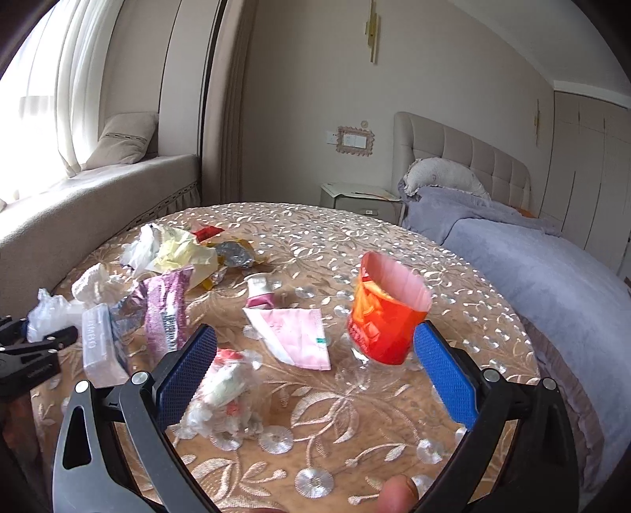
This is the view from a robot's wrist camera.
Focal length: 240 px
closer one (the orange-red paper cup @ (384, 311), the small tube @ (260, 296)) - The orange-red paper cup.
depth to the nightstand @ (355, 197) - 1.361 metres.
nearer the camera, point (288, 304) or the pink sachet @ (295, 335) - The pink sachet @ (295, 335).
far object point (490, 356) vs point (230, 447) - Point (490, 356).
